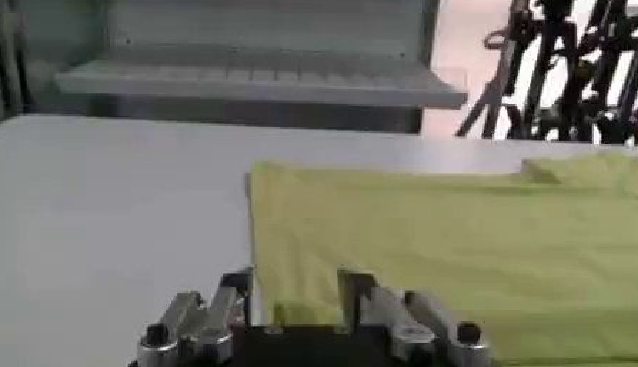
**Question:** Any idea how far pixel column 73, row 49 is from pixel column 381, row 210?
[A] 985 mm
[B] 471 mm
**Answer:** A

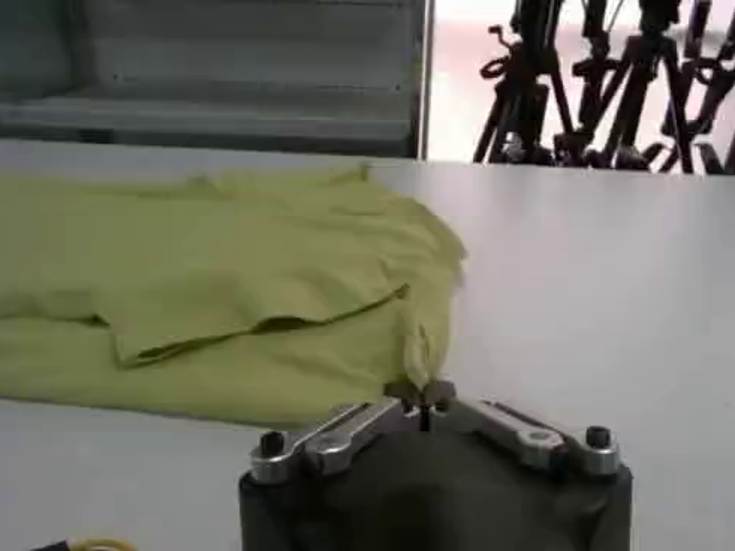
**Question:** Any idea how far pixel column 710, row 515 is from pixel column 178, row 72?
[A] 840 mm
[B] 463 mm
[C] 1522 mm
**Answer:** C

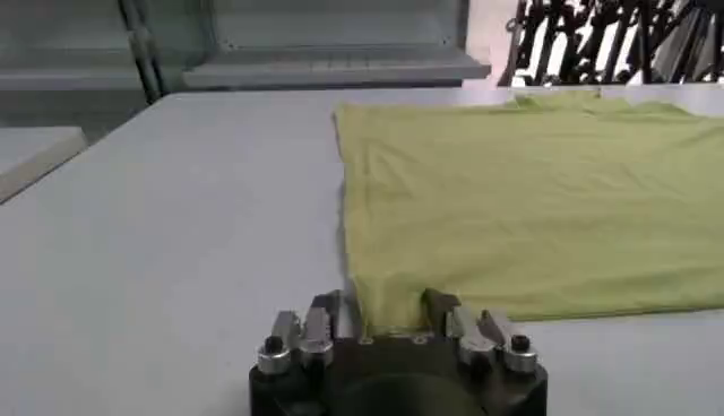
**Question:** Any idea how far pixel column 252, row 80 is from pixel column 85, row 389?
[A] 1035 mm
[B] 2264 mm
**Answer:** A

